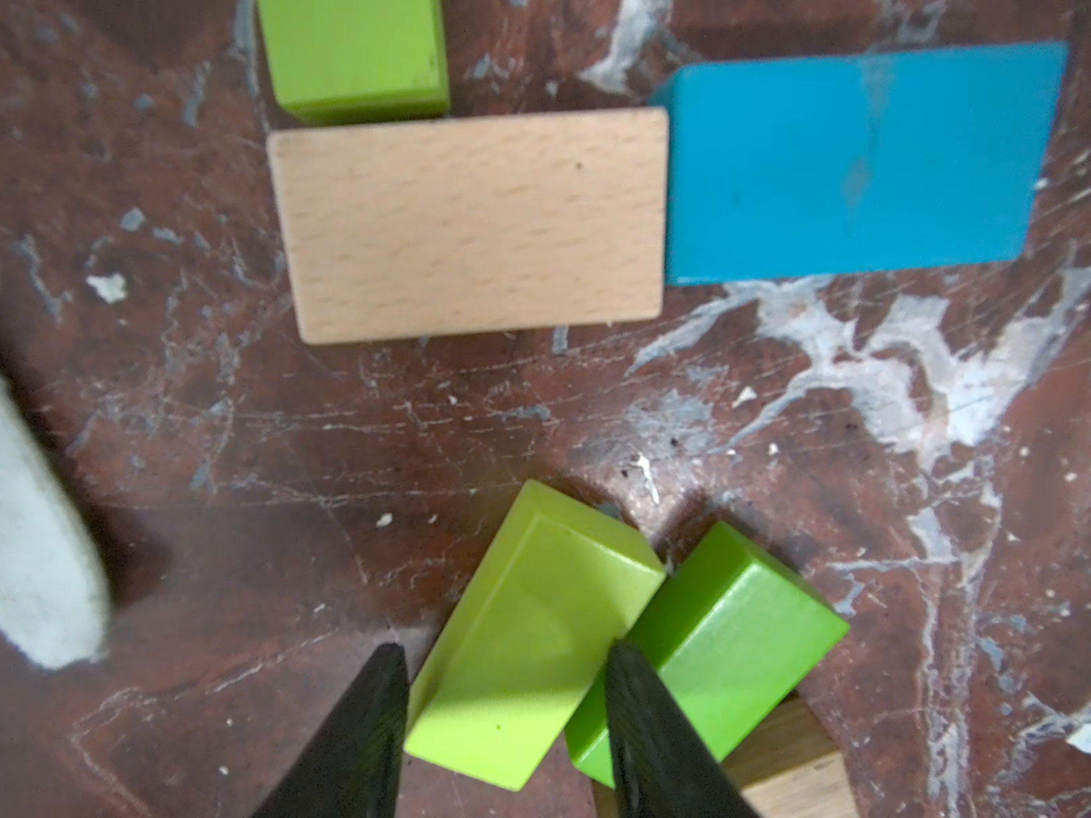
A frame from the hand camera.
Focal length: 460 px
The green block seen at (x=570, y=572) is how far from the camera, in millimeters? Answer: The depth is 88mm.
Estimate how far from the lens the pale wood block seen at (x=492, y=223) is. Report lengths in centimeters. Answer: That's 7.1cm.
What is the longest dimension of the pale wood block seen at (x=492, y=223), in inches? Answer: close to 2.3in
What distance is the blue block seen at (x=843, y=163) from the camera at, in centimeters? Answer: 7.2cm from the camera.
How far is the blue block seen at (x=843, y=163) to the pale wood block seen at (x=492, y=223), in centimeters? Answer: roughly 5.6cm
